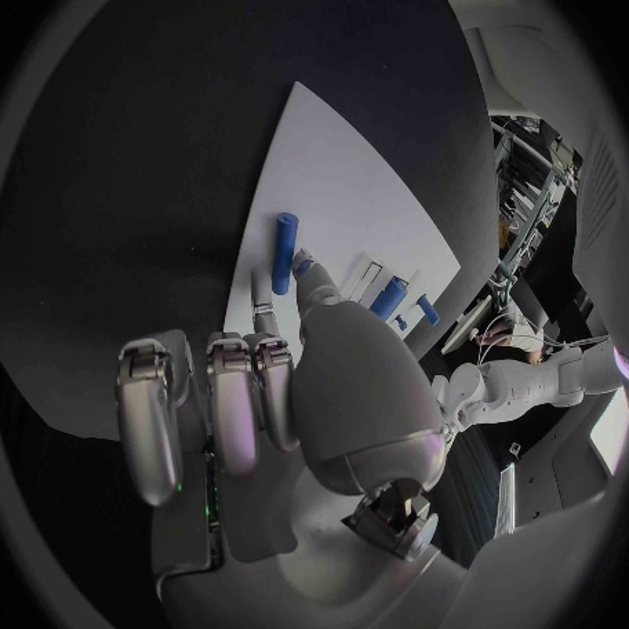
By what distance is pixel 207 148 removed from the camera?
0.078 metres

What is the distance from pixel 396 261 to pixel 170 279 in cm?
23.1

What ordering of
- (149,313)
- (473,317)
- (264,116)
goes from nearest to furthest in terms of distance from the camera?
1. (264,116)
2. (149,313)
3. (473,317)

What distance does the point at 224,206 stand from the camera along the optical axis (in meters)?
0.104

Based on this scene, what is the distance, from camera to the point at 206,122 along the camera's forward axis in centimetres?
6.9

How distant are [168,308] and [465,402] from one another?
0.490 metres

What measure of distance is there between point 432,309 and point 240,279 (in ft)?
0.936

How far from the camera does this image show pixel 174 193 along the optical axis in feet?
0.275

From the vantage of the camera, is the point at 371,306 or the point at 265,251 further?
the point at 371,306

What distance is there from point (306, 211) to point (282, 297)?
68 millimetres

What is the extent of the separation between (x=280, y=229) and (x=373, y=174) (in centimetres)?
8.3

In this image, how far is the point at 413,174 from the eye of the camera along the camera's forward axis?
0.476ft

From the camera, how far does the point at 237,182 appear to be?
9.9 centimetres

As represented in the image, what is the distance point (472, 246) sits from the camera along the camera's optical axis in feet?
0.994

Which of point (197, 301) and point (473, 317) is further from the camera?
point (473, 317)

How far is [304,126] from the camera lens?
9.0cm

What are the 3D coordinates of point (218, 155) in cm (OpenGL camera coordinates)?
(-5.4, 7.4, -8.4)

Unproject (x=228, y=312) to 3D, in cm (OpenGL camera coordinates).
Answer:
(-7.6, 0.2, -15.5)

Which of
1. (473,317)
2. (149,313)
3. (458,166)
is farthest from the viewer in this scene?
(473,317)

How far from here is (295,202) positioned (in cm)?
12.1

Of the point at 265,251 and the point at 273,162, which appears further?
the point at 265,251

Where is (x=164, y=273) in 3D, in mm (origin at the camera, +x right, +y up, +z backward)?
(-110, 24, -109)

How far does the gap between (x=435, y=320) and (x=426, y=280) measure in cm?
5.6
